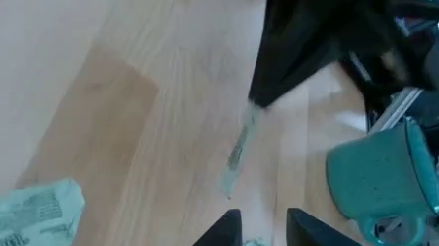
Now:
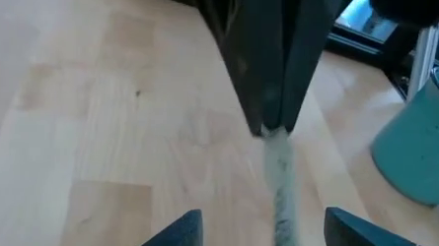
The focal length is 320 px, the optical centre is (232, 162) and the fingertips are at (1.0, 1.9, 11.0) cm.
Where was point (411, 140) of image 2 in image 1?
[362, 162]
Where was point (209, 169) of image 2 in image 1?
[207, 100]
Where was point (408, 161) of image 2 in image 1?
[351, 177]
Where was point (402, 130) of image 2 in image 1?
[360, 151]
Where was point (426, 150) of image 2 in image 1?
[369, 175]
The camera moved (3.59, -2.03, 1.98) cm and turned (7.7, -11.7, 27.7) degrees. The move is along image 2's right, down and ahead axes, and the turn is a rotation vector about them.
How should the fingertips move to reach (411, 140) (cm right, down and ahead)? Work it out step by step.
Same point in image 1: (362, 162)
Lens distortion: small
With the camera's turn undone = (362, 162) rotated by (-7.7, 11.7, -27.7) degrees = (436, 122)
Parallax in x = 436 − 411 = 25 px
Pixels from centre = 436 − 232 = 204 px
Depth = (focal length × move right − pixels from centre × move ahead) / parallax = (320 × 3.59 − 204 × 1.98) / 25 = (1148.8 − 403.92) / 25 = 744.88 / 25 = 29.8 cm
Right of the camera ≈ 16.9 cm
Down from the camera ≈ -2.1 cm
Offset = (right, down, depth) − fingertips = (16.9, -2.1, 29.8) − (1.0, 1.9, 11.0) = (15.9, -4.0, 18.8) cm
Would the fingertips close on that exact spot? no
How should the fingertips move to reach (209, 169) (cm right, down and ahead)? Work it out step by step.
Same point in image 1: (207, 100)
Lens distortion: small
With the camera's turn undone = (207, 100) rotated by (-7.7, 11.7, -27.7) degrees = (255, 145)
Parallax in x = 255 − 209 = 46 px
Pixels from centre = 255 − 232 = 23 px
Depth = (focal length × move right − pixels from centre × move ahead) / parallax = (320 × 3.59 − 23 × 1.98) / 46 = (1148.8 − 45.54) / 46 = 1103.26 / 46 = 24.0 cm
Right of the camera = (x − centre x) × depth / focal length = (209 − 232) × 24.0 / 320 = -1.7 cm
Down from the camera = (y − centre y) × depth / focal length = (169 − 162) × 24.0 / 320 = 0.5 cm
Offset = (right, down, depth) − fingertips = (-1.7, 0.5, 24.0) − (1.0, 1.9, 11.0) = (-2.7, -1.4, 13.0) cm
Would the fingertips close on that exact spot? no
